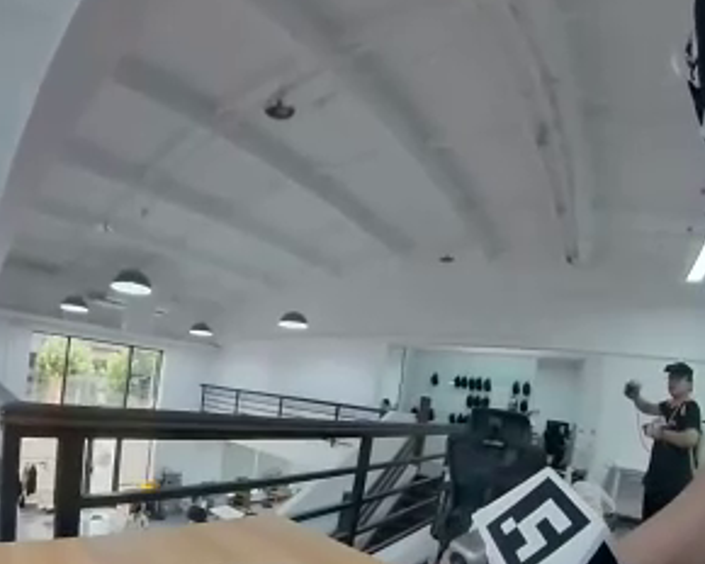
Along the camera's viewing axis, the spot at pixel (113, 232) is 507 cm out.
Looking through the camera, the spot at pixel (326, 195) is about 484 cm away.
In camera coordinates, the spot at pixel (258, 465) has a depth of 681 cm.
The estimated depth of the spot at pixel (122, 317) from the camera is 588 cm.
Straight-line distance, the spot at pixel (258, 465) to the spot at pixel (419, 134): 649 cm.
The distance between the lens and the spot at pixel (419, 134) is 381 cm.
